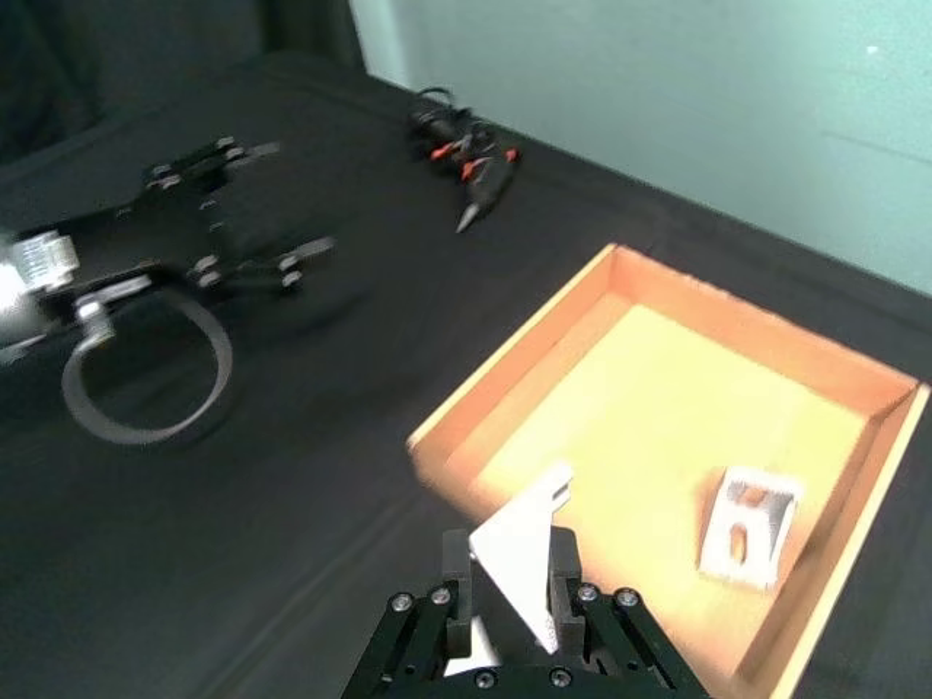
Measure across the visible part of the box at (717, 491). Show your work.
Real span ≈ 20.2 cm
Opposite edges: (471, 376), (855, 556)
Span in pixels = √((855 − 471)² + (556 − 376)²) = 424 px
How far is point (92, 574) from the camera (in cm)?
30.6
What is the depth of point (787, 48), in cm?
60.7
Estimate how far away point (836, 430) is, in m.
0.339
